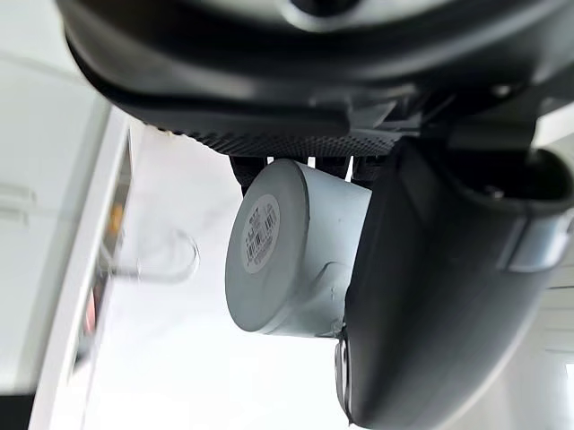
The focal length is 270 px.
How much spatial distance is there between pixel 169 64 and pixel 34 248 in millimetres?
879

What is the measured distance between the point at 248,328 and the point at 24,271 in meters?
0.835

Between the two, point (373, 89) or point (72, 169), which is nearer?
point (373, 89)

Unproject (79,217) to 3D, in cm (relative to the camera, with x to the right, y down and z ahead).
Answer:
(-58.1, -3.0, 69.8)

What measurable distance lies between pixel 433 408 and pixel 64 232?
88.5 cm

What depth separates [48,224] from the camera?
0.674 m

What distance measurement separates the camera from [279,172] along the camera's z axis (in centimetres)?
10.9

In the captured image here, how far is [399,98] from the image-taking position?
51 millimetres

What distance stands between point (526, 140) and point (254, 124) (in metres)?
0.053

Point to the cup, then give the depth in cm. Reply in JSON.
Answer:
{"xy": [296, 252], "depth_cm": 8.8}

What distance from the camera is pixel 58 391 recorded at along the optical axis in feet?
2.019

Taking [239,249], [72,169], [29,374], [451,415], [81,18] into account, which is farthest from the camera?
[72,169]

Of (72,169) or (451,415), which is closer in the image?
(451,415)

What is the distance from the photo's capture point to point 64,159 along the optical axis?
0.718 m

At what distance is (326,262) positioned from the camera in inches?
3.50

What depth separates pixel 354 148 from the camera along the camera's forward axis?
0.281 ft

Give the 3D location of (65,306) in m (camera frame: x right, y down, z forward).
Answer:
(-0.567, 0.188, 0.636)

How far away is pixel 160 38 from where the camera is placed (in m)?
0.043
